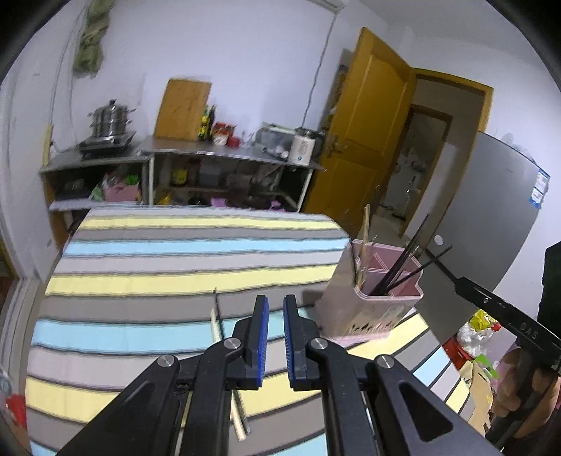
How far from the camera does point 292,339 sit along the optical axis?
81mm

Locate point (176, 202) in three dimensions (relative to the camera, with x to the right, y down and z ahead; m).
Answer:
(-0.750, -0.314, 1.457)

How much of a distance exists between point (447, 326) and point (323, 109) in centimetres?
185.4

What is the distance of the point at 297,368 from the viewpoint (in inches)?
2.65

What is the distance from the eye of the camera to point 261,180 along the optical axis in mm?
1608

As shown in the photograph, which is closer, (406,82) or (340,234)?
(340,234)

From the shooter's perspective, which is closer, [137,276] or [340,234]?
[137,276]

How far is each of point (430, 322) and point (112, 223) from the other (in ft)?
4.867

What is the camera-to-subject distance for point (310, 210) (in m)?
1.727

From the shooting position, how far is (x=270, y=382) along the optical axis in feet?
0.793

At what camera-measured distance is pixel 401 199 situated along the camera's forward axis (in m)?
3.560

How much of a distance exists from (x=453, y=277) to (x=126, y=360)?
1.311 m

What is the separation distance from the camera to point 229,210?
1.937 ft

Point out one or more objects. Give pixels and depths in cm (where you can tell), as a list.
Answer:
- steel shelf [228,154]: 110.8 cm
- grey fridge [491,218]
- yellow door [365,123]: 140.3 cm
- pink divided utensil holder [372,309]: 28.2 cm
- striped tablecloth [175,246]: 41.1 cm
- steamer pot [110,119]

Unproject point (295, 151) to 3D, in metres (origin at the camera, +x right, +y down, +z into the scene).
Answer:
(0.113, -0.598, 1.282)

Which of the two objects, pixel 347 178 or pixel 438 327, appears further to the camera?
pixel 347 178

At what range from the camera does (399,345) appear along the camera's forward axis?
0.335 m

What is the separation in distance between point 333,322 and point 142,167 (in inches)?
44.84
